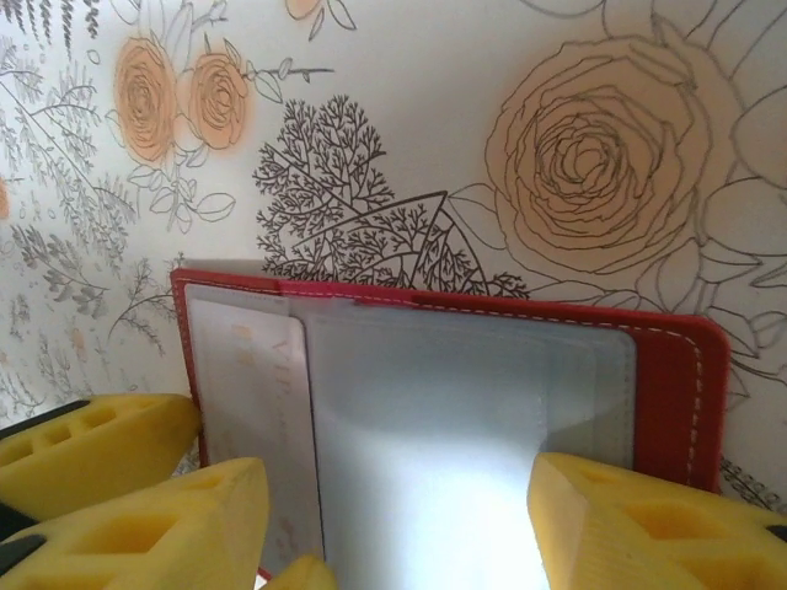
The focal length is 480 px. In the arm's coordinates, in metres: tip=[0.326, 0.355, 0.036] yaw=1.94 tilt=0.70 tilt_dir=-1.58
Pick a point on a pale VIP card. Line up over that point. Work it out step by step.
Pale VIP card: at (250, 353)
Spot straight below the gripper: (447, 444)
Error right in the picture ≈ -0.067 m
Error up in the picture ≈ 0.009 m
Picture right, in the arm's axes = (cos(yaw), sin(yaw)) = (cos(1.94), sin(1.94)) = (-0.361, 0.933)
Picture up, in the arm's axes = (-sin(yaw), cos(yaw)) = (-0.933, -0.361)
Move = error right × picture right + error up × picture up = -0.067 × (-0.361, 0.933) + 0.009 × (-0.933, -0.361) = (0.016, -0.066) m
New position = tip + move = (0.326, 0.355) + (0.016, -0.066) = (0.342, 0.289) m
Distance to move = √(0.016² + (-0.066)²) = 0.068 m
Lined up before the move (within 0.02 m)? 0.068 ≥ 0.02, so no
